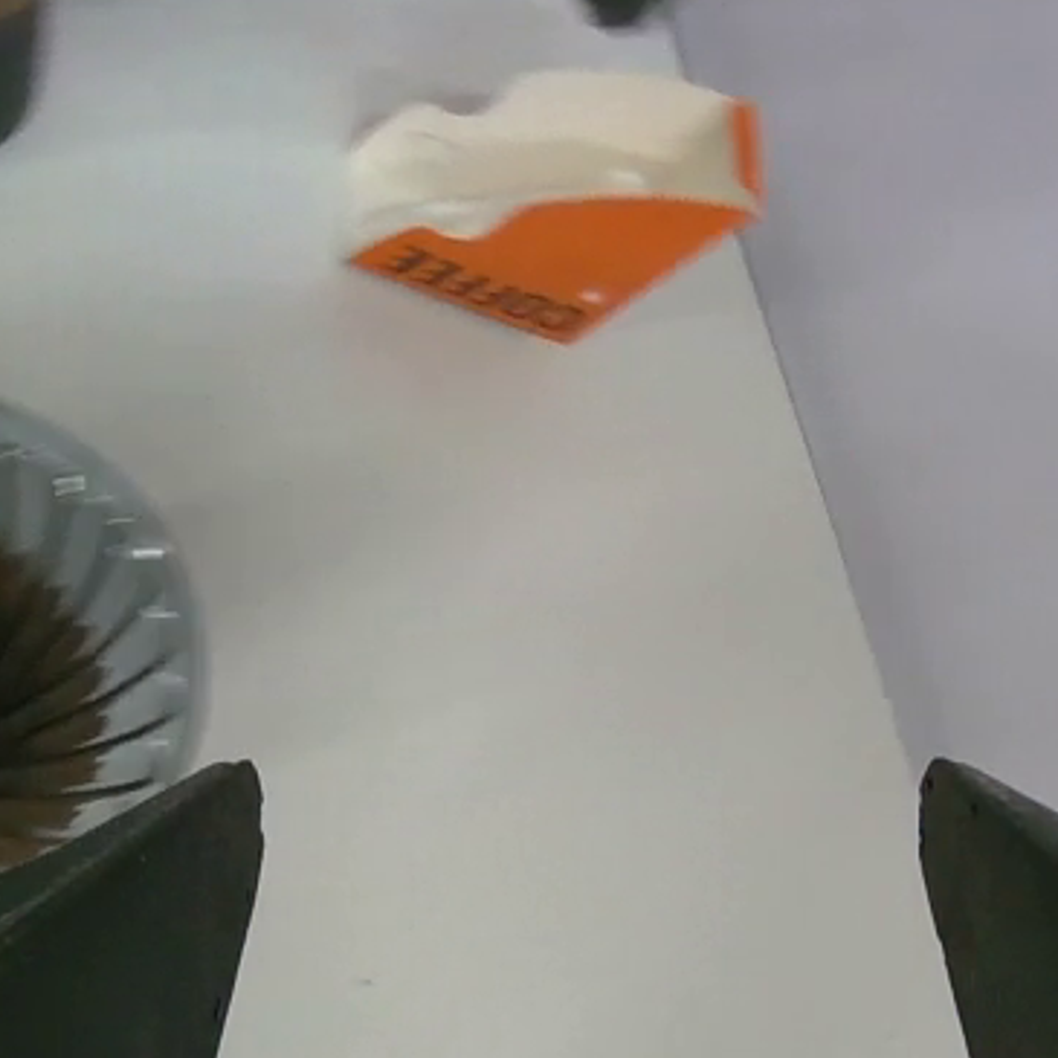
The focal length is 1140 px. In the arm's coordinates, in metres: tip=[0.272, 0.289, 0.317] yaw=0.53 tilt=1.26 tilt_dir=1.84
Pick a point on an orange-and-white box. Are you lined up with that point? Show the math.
Orange-and-white box: at (546, 204)
Going straight down, the gripper lands at: (26, 906)
Error right in the picture ≈ 0.130 m
Error up in the picture ≈ 0.270 m
Picture right, in the arm's axes = (cos(yaw), sin(yaw)) = (cos(0.53), sin(0.53)) = (0.863, 0.506)
Picture up, in the arm's axes = (-sin(yaw), cos(yaw)) = (-0.506, 0.863)
Move = error right × picture right + error up × picture up = 0.130 × (0.863, 0.506) + 0.270 × (-0.506, 0.863) = (-0.024, 0.299) m
Goal = tip + move = (0.272, 0.289) + (-0.024, 0.299) = (0.248, 0.588) m
Length of the move = √((-0.024)² + 0.299²) = 0.300 m
Lined up (within 0.02 m)? 0.300 ≥ 0.02, so no
